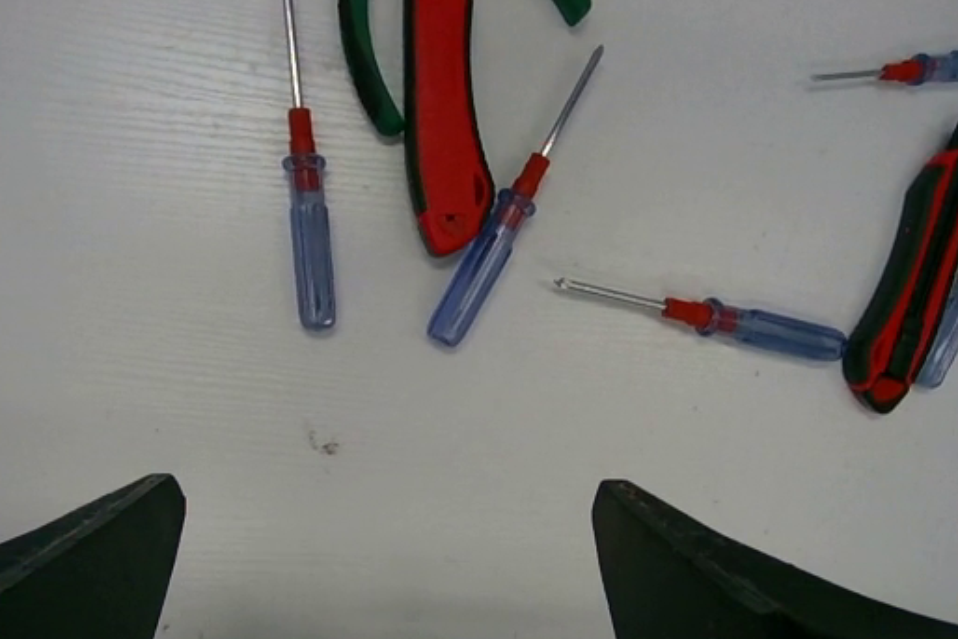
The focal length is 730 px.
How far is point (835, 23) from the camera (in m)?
0.370
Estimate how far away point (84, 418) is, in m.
0.347
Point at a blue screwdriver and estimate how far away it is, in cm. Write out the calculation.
Position in the image: (479, 269)
Opposite edges: (437, 342), (603, 50)
Apparent size = √((603 − 437)² + (342 − 50)²) = 336 px
Real size ≈ 16.5 cm
Depth = focal length × real size / apparent size = 730 × 16.5 / 336 = 35.8 cm
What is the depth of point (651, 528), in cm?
11.4
